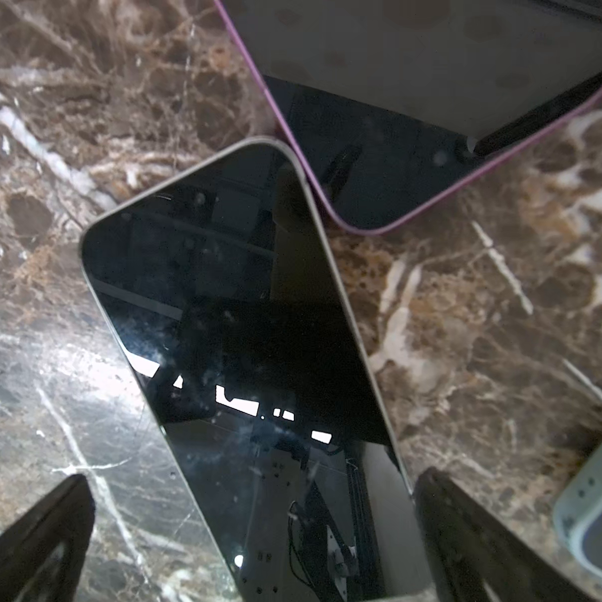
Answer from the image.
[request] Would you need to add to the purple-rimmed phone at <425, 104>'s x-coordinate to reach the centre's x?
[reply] No.
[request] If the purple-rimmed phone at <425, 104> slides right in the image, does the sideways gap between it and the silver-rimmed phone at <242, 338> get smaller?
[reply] No.
